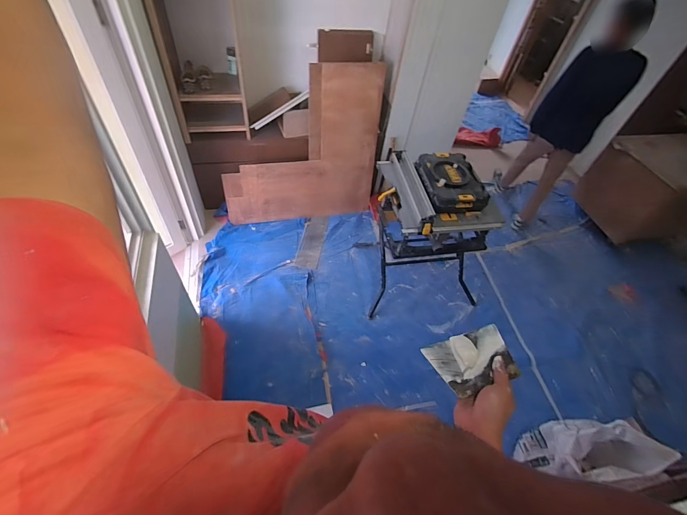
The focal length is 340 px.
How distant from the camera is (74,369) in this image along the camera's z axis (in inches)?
6.75

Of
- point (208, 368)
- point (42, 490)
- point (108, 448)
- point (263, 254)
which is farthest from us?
point (263, 254)

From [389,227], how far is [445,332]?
3.021 feet

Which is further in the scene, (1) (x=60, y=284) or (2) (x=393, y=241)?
(2) (x=393, y=241)

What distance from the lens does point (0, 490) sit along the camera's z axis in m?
0.13

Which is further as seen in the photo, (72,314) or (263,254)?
(263,254)

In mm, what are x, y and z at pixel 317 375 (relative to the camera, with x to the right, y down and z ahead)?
(-167, 755, 2178)

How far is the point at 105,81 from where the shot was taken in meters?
1.68

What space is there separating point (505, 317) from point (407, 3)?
2218mm

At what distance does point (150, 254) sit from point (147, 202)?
868 millimetres

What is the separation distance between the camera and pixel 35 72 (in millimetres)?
204

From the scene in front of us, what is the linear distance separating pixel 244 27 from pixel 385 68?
992mm

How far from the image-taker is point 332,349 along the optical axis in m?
2.30

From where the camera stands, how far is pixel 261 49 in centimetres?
229.4

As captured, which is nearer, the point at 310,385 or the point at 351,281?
the point at 310,385

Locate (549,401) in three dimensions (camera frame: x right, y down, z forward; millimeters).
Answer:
(1305, 918, 2193)

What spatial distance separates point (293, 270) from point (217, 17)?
1.78 m

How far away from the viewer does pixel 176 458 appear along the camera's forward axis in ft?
0.60

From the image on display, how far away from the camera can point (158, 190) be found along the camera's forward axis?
89.22 inches

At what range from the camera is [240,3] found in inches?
79.94

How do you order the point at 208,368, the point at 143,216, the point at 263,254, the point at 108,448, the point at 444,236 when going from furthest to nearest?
the point at 263,254
the point at 444,236
the point at 208,368
the point at 143,216
the point at 108,448

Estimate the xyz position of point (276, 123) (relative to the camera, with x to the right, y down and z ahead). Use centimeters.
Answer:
(-51.9, -103.2, 261.7)

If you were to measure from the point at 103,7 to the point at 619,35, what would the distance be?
2762mm
